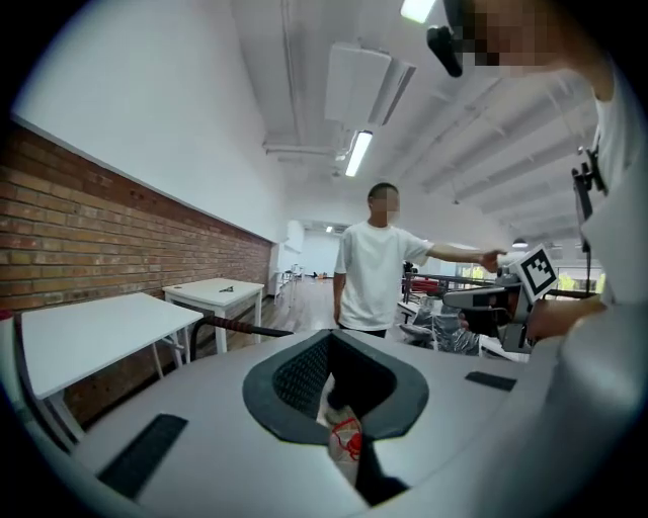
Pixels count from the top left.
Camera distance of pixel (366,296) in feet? ~2.6 feet.
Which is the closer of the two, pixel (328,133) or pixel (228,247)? Pixel (228,247).
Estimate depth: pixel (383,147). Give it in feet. ~8.0 feet.
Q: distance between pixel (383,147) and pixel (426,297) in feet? ~9.3 feet.
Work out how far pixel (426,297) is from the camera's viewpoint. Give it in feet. ~7.2 feet.
